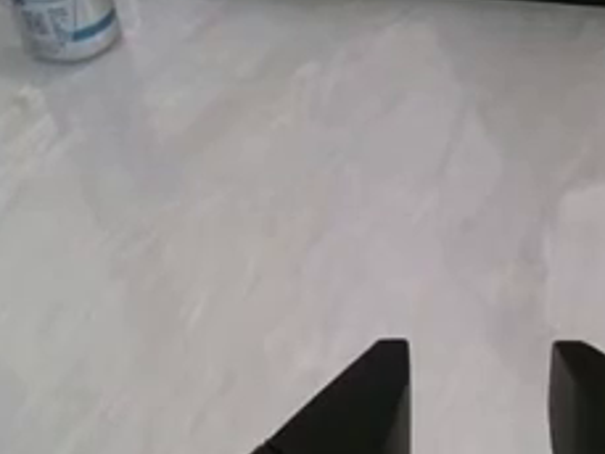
Question: how far away is the spot at (77, 323) from the camera in this shot
Give it in cm.
Answer: 37.1

Question: how far is the spot at (188, 215) from the spot at (503, 315) in real life
Give it in cm.
Answer: 15.3

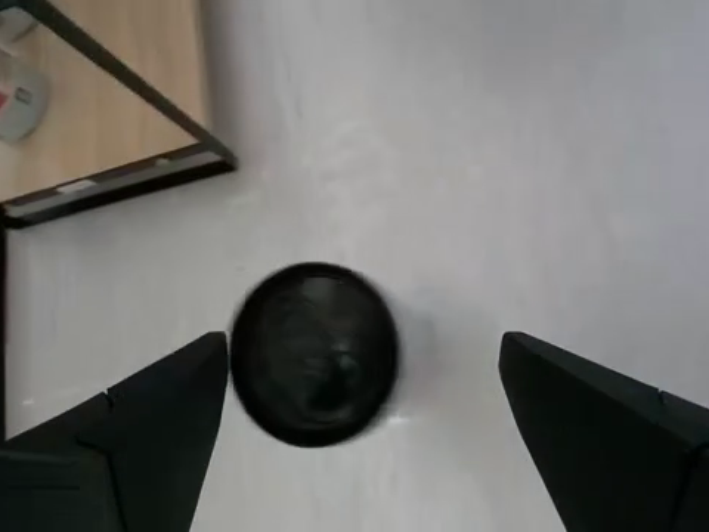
Question: how far away is the shelf at pixel (96, 110) from the camera in this shot
Give it in cm.
Answer: 31.3

Question: how far is the shelf at pixel (96, 110) from the spot at (668, 95) in real life
Give it in cm.
Answer: 35.4

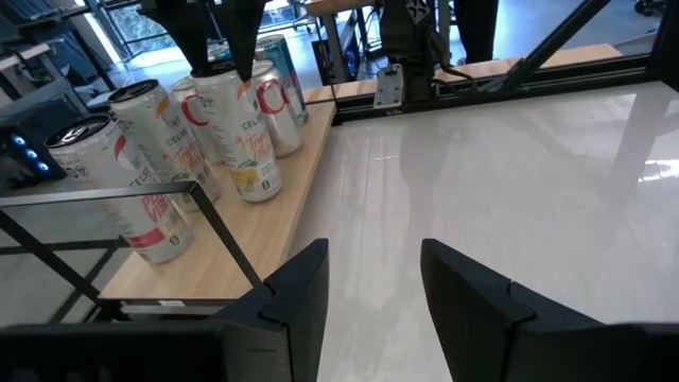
Question: how far away is the cans at pixel (190, 167) from the camera in this shot
Give it in cm.
Answer: 40.3

Question: how far is the spot at (51, 122) from the cans at pixel (190, 167) in real life
Give it in cm.
Answer: 321.4

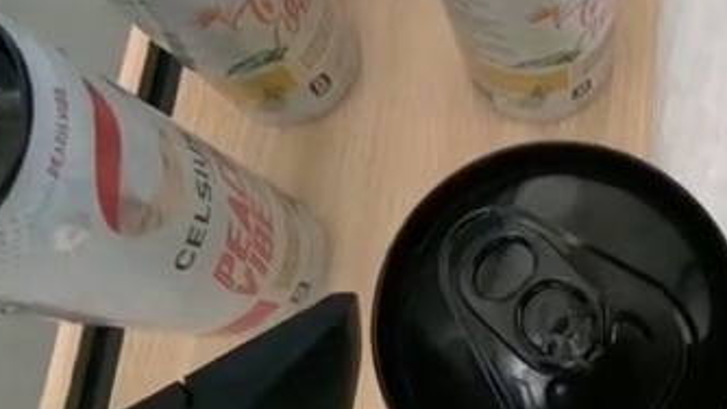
Question: how far away is the shelf at pixel (445, 109) from the camera in this shot
Give it in cm.
Answer: 26.1

Question: how far is the shelf at pixel (445, 109) from the spot at (257, 159) in real life
Give it in cm.
Answer: 7.2

